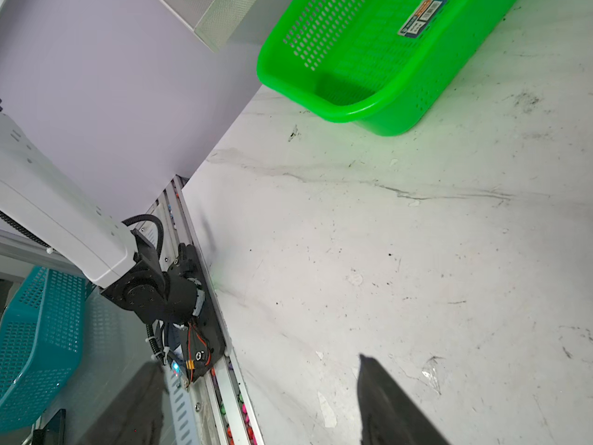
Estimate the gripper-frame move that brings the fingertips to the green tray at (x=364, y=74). Right 0.154 m, up 0.034 m, forward 0.391 m
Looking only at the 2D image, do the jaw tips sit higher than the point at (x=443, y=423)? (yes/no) Yes
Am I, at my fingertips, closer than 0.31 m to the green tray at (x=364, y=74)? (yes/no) No
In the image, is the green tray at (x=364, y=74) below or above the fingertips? Above
